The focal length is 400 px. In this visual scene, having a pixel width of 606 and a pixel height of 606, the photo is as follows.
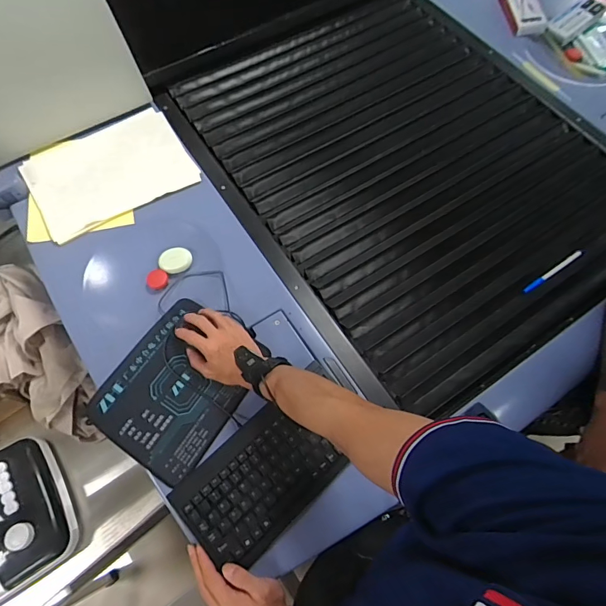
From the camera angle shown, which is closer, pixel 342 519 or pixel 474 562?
pixel 474 562

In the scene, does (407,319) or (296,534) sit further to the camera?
(407,319)

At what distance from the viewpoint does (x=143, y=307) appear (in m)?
0.736

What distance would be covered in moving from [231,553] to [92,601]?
1.120 metres

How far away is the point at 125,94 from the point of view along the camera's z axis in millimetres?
847

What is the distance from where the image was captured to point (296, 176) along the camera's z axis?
0.848 m

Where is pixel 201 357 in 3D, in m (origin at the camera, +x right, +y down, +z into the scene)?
(-0.164, 0.088, 0.647)

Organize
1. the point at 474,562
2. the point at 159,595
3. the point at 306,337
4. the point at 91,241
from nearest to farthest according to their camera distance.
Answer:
1. the point at 474,562
2. the point at 306,337
3. the point at 91,241
4. the point at 159,595

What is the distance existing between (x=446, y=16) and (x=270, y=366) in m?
1.029

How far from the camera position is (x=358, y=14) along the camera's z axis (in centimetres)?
104.0

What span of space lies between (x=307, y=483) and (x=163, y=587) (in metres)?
1.100

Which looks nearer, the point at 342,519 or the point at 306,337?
the point at 342,519

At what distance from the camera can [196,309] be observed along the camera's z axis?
2.338 feet

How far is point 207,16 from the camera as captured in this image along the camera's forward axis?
4.453 feet

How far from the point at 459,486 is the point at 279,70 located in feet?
3.287

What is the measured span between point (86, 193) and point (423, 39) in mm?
875

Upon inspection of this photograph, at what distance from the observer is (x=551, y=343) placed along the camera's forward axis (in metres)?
0.746

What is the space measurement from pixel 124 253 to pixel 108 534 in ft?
1.886

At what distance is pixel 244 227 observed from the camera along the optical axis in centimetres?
78.4

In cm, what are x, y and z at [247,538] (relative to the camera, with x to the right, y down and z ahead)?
(-7.7, 32.7, 55.7)

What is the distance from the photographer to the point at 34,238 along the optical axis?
762mm

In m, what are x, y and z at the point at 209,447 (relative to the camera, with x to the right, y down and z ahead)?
(-0.145, 0.224, 0.623)

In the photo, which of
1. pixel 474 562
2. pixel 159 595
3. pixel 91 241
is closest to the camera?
pixel 474 562
